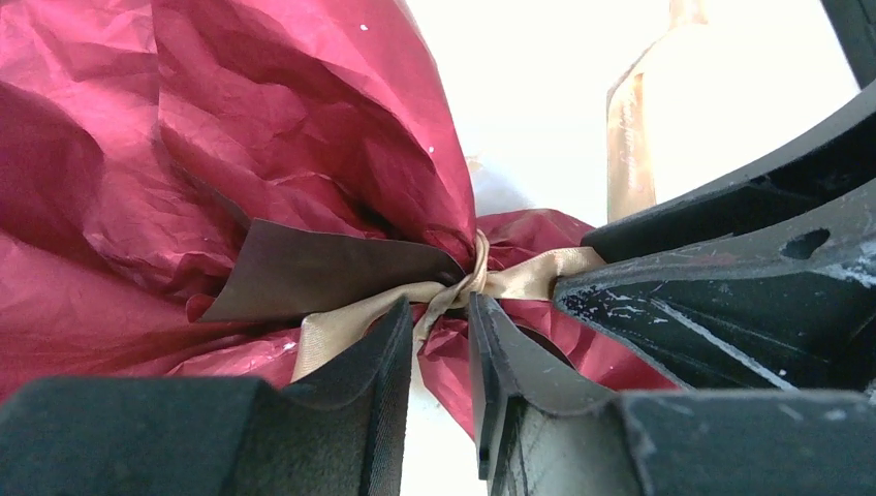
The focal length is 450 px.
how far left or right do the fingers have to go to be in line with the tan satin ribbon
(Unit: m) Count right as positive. -0.034
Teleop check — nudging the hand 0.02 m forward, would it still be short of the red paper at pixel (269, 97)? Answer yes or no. Yes
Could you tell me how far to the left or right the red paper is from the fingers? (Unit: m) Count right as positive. -0.053
